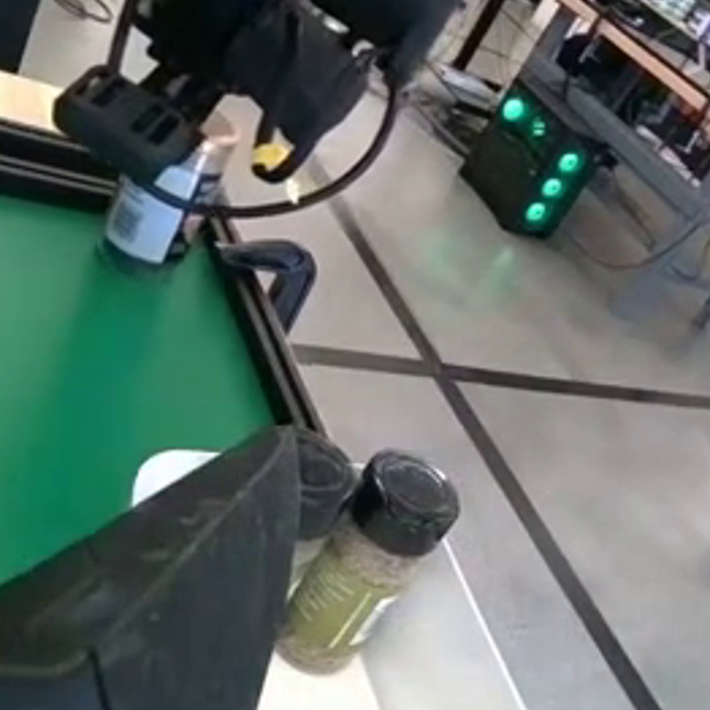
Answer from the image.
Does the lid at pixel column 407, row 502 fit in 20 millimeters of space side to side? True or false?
false

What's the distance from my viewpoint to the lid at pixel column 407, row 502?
365 millimeters

